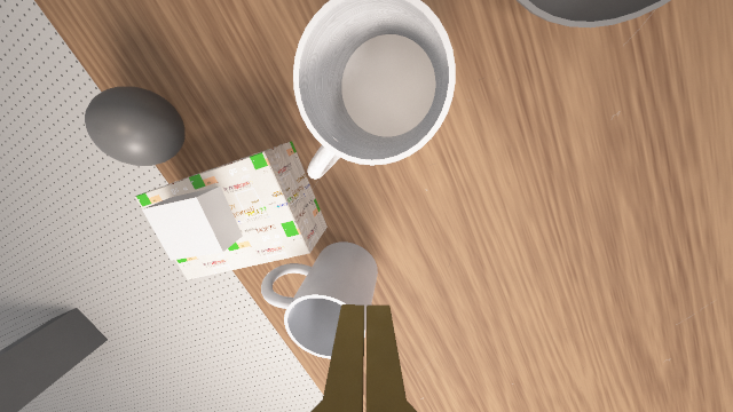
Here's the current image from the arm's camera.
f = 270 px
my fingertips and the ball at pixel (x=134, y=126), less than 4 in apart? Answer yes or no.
no

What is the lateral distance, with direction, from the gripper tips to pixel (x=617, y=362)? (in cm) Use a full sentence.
The sideways correction needed to align the end effector with pixel (x=617, y=362) is 26.6 cm right.

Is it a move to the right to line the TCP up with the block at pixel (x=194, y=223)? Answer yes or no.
no

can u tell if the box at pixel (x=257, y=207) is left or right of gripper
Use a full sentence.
Relative to the end effector, the box at pixel (x=257, y=207) falls on the left.

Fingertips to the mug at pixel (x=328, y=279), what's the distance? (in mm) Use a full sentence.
The separation between the fingertips and the mug at pixel (x=328, y=279) measures 115 mm.

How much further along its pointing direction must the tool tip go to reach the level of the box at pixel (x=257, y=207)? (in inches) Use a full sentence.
Along the tool axis, the box at pixel (x=257, y=207) sits beyond the tool tip by 4.6 in.

